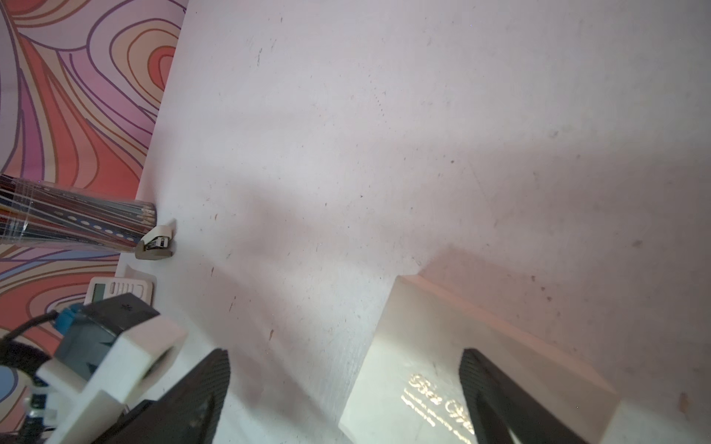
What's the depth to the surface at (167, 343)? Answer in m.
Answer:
0.140
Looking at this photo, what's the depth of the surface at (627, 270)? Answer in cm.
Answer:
11.9
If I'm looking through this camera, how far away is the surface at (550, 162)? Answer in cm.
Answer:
14.1
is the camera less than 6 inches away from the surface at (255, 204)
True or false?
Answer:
False
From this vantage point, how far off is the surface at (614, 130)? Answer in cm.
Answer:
12.9
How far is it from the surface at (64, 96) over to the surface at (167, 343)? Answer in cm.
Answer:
52.9
